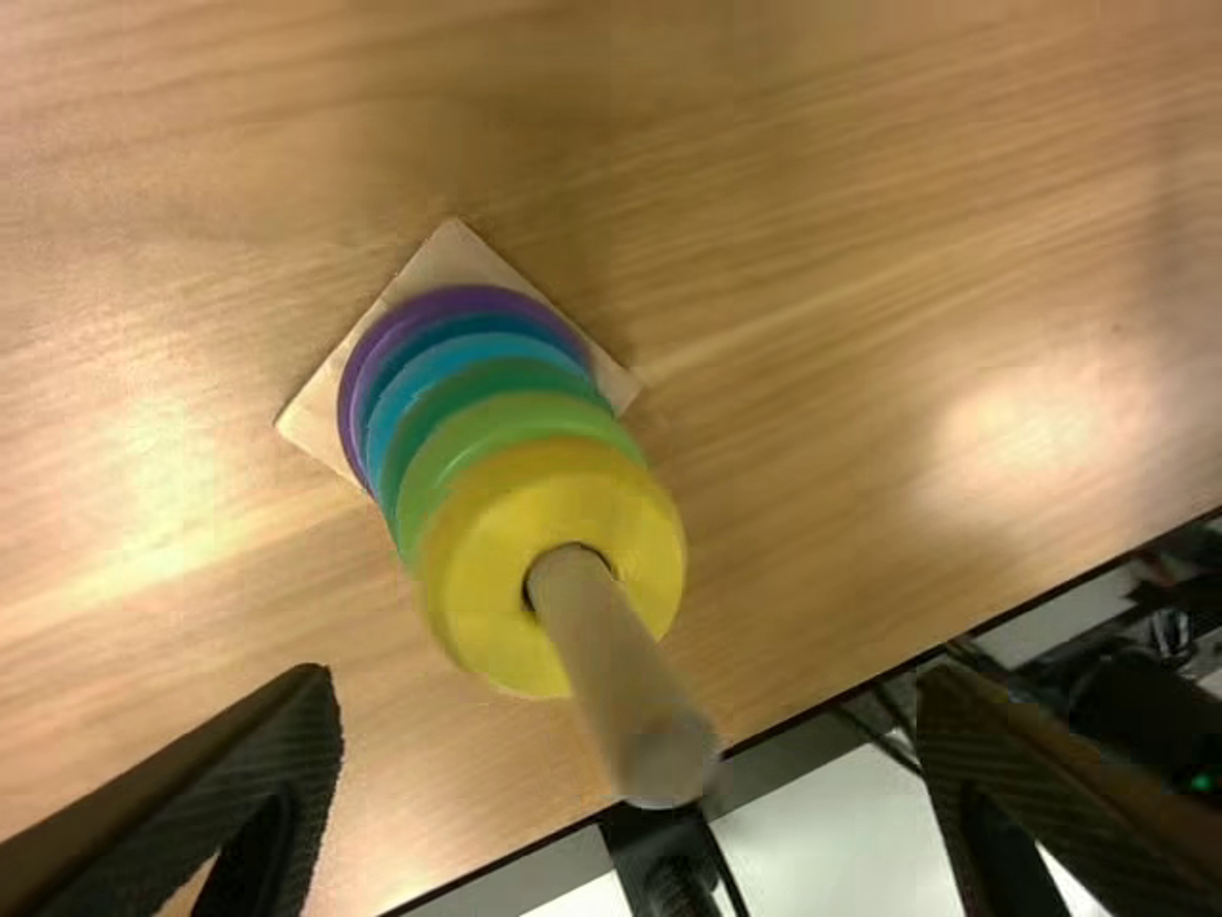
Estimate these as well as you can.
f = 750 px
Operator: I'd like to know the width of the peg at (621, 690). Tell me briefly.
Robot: My estimate is 0.014 meters.
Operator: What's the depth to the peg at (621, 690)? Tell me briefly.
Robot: Roughly 0.097 meters from the viewpoint.
